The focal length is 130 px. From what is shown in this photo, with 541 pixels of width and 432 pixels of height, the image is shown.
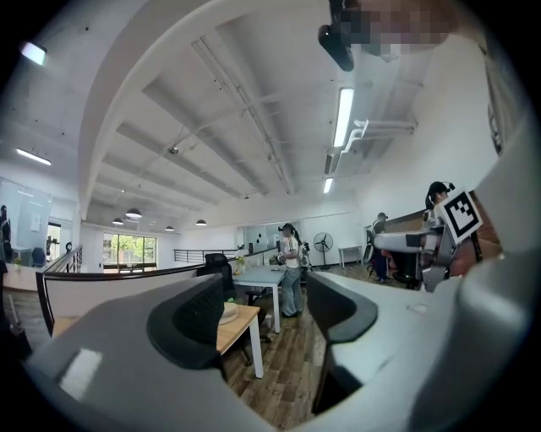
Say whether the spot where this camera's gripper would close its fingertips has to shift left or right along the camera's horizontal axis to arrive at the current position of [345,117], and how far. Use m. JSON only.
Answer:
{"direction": "right", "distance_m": 1.174}

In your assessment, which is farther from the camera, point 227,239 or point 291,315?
point 227,239

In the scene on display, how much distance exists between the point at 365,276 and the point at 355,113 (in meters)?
4.004

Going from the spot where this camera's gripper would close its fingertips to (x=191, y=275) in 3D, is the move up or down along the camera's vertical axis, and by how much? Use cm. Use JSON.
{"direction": "down", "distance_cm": 61.7}

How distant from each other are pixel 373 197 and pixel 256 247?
212.67 inches

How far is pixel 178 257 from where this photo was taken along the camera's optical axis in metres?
5.806

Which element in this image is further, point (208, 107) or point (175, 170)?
point (175, 170)

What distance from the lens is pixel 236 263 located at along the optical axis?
207.9 cm

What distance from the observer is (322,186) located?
210.06 inches

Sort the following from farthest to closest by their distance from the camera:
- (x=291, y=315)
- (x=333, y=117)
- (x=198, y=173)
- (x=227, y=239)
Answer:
(x=227, y=239) > (x=198, y=173) > (x=333, y=117) > (x=291, y=315)

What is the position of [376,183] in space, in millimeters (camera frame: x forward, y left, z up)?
(3244, -3443, 985)

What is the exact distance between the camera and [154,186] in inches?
161.06

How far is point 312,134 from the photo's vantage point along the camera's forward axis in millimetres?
2585

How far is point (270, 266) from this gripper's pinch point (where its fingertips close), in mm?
2686

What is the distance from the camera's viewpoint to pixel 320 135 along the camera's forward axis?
2.585 meters

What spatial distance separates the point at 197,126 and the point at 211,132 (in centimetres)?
35.2

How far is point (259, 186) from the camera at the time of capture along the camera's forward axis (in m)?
5.471

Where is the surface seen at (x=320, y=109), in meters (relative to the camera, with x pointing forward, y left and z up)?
(1.900, -1.010, 2.000)

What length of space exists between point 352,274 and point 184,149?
5.709 meters

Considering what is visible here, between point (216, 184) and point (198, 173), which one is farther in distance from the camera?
point (216, 184)

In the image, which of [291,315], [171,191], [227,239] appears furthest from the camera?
[227,239]

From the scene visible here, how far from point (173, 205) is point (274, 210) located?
4.983m

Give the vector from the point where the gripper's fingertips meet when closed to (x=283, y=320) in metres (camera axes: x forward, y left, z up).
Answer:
(1.591, -0.254, -1.655)

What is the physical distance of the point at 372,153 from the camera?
106.91 inches

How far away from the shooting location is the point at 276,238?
19.835 feet

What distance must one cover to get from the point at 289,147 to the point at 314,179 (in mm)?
2219

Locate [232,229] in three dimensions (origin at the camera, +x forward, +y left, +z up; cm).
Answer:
(630.8, 174.6, -77.9)
